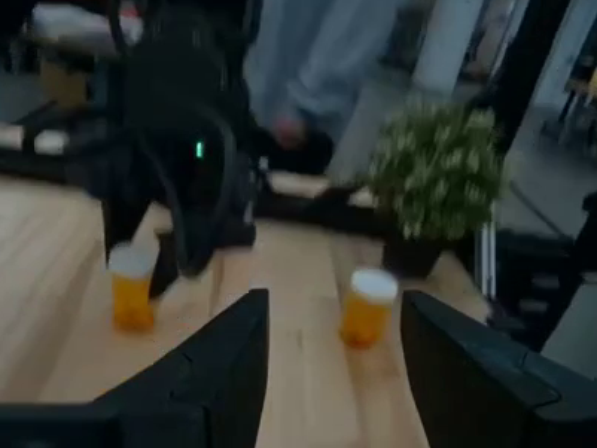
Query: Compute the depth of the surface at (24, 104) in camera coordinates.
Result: 324.4 centimeters
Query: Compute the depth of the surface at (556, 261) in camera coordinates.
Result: 73.1 centimeters
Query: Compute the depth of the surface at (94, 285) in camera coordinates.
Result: 47.9 centimeters
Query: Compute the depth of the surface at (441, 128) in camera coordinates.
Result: 51.7 centimeters
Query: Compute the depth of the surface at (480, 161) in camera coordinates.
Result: 50.7 centimeters
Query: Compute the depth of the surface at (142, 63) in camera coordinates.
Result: 28.9 centimeters
